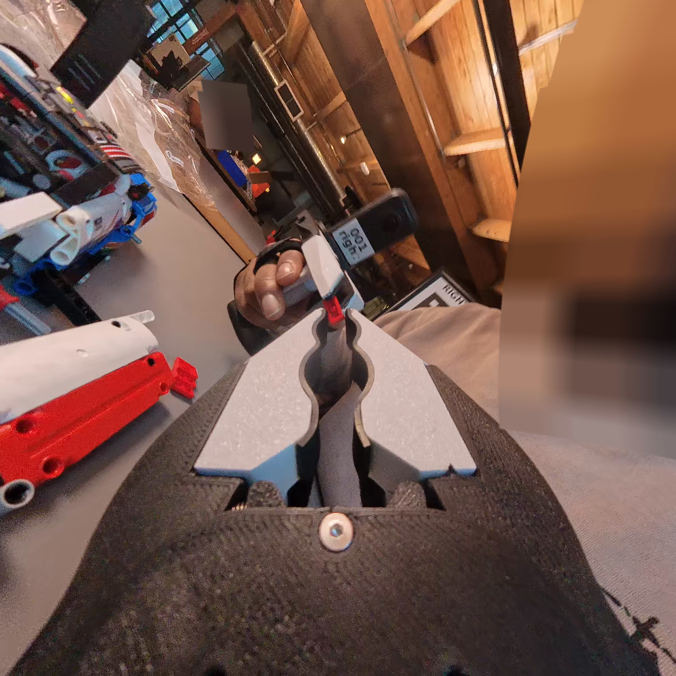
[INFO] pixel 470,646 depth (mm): 39
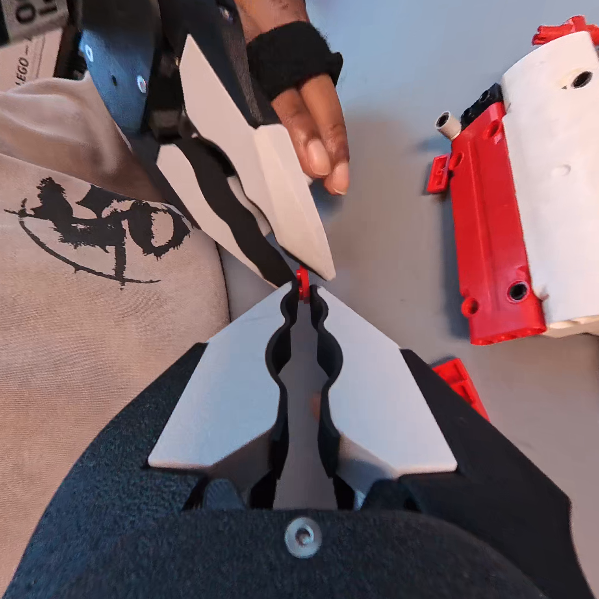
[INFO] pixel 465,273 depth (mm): 114
